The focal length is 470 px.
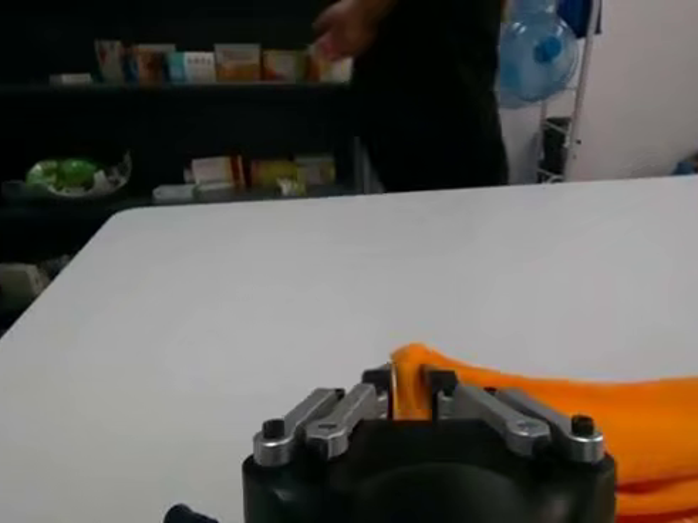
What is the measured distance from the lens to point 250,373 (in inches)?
12.98

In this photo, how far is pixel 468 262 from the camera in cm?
46.4

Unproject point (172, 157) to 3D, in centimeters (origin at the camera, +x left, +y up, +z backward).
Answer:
(66.6, 39.6, -183.9)

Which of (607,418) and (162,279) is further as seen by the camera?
(162,279)

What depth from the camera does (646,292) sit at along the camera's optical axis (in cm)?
39.7

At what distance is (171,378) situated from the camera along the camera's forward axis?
32.8cm

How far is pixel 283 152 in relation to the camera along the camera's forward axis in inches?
74.01

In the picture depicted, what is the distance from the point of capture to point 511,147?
6.575 ft

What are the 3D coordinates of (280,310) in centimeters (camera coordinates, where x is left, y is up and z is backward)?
(5.7, -4.1, -40.0)

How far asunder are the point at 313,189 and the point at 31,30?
103.9cm

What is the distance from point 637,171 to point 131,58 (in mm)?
2230

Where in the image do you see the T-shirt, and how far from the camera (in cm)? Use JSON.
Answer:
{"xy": [673, 411], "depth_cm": 26.4}

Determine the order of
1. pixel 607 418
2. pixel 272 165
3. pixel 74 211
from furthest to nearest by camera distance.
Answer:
1. pixel 272 165
2. pixel 74 211
3. pixel 607 418

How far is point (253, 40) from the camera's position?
1.700 metres

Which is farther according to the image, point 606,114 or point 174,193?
point 606,114

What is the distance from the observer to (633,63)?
1930 millimetres

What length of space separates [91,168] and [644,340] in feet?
5.645

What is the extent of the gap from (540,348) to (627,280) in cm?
15.4
